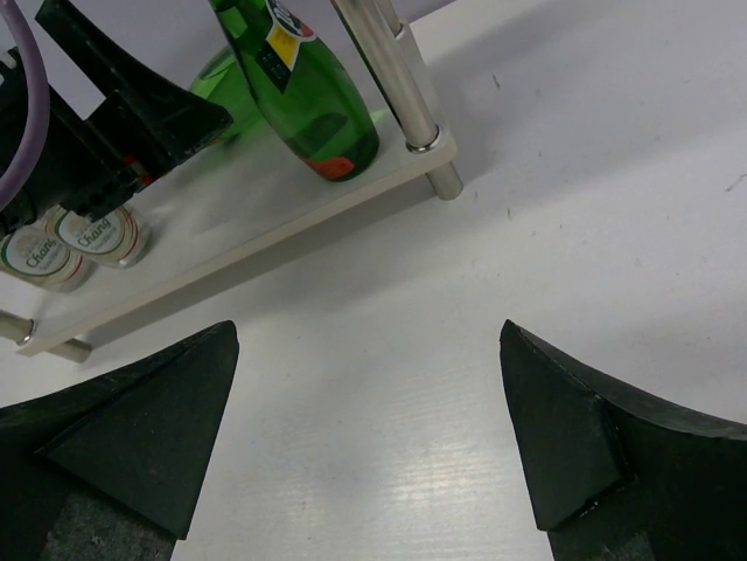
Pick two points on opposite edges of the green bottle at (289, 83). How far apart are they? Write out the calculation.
True span: about 6.5 cm
Edge pixels: (257, 105), (333, 54)
Span in the image = sqrt((333 - 257)^2 + (105 - 54)^2) = 92 px
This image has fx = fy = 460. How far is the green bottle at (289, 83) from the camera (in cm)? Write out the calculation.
Distance from the camera = focal length * true span / span in the image = 460 * 6.5 / 92 = 32.5 cm
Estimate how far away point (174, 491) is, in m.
0.106
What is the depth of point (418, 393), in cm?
33.0
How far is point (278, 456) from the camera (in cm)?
35.6
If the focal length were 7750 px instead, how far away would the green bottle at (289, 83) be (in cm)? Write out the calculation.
Distance from the camera = focal length * true span / span in the image = 7750 * 6.5 / 92 = 547.6 cm
